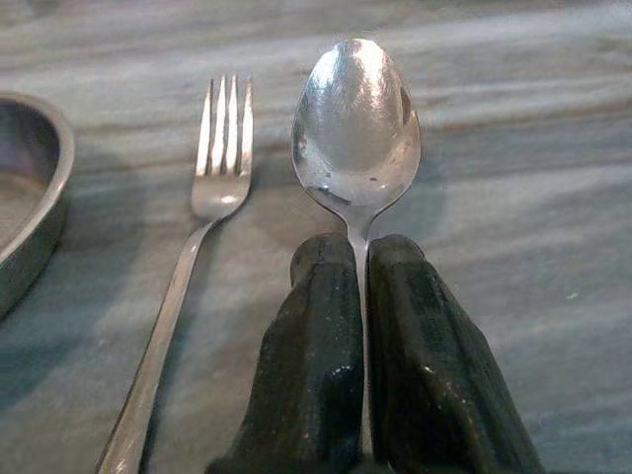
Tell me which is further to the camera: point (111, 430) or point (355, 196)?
point (355, 196)

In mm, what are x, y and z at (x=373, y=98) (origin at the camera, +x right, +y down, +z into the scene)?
(18, -42, 128)

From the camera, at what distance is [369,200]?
0.125 meters

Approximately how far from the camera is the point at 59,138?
5.20 inches

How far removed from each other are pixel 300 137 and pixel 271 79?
4.07 inches

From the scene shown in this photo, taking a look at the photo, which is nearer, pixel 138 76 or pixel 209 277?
pixel 209 277

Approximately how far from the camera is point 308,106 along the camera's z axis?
5.09 inches

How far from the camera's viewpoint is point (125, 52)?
10.23 inches

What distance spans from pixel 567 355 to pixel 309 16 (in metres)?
0.271

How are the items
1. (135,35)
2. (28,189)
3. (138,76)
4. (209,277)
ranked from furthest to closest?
(135,35) > (138,76) > (28,189) > (209,277)

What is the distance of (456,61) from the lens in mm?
218

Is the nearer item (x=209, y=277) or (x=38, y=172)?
(x=209, y=277)

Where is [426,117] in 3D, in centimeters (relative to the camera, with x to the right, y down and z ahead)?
(4.9, -5.1, 18.0)

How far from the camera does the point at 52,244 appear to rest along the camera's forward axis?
0.437 ft

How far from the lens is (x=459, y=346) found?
0.062m

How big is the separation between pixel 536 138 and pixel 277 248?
11.6 cm

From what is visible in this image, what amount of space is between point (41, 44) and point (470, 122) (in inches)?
11.48

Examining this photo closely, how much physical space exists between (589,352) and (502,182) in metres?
0.066

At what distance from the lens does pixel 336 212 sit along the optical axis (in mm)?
125

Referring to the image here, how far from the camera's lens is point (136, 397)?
0.098 metres

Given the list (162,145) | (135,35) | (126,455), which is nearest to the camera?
(126,455)

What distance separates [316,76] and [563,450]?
0.119m

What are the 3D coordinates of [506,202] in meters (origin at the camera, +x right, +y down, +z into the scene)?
(0.065, -0.010, 0.138)
